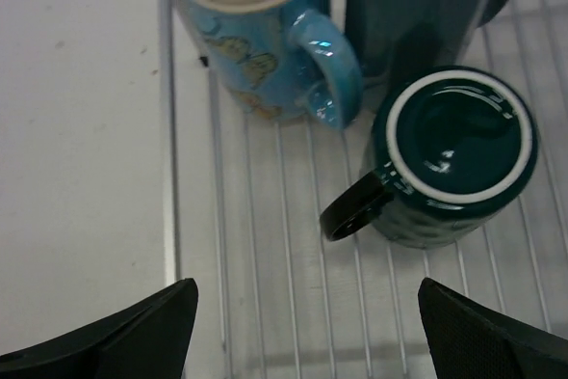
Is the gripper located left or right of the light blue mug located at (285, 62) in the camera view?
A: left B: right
B

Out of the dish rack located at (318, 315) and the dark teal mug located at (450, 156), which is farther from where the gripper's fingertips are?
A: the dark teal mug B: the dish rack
B

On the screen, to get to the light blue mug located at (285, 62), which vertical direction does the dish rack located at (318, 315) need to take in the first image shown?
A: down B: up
B

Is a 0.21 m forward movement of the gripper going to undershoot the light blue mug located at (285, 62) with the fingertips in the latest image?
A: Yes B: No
B

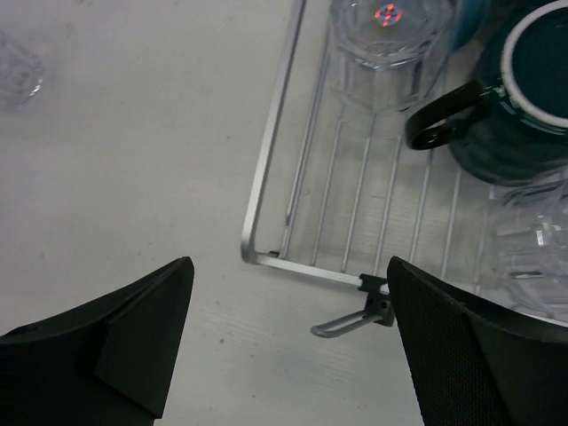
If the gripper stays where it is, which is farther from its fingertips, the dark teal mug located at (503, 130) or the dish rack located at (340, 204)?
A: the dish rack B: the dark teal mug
A

